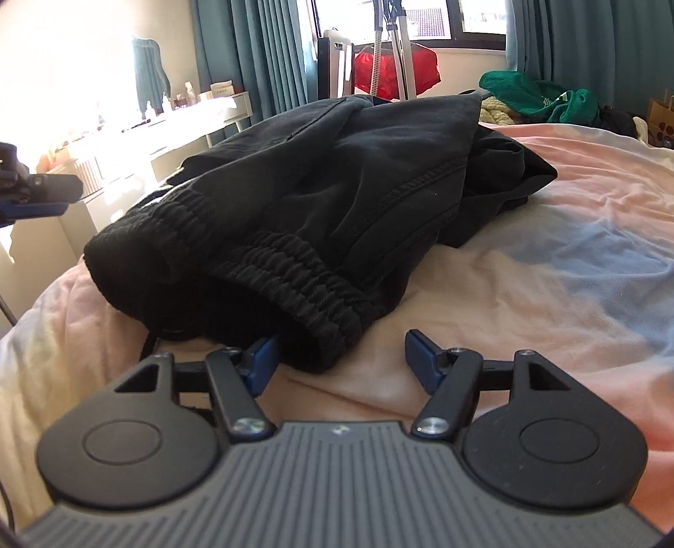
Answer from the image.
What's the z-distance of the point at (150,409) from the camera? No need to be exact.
5 centimeters.
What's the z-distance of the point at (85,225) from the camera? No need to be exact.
89 centimeters.
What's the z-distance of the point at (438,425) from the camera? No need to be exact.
6 centimeters.
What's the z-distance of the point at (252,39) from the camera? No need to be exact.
148 centimeters.
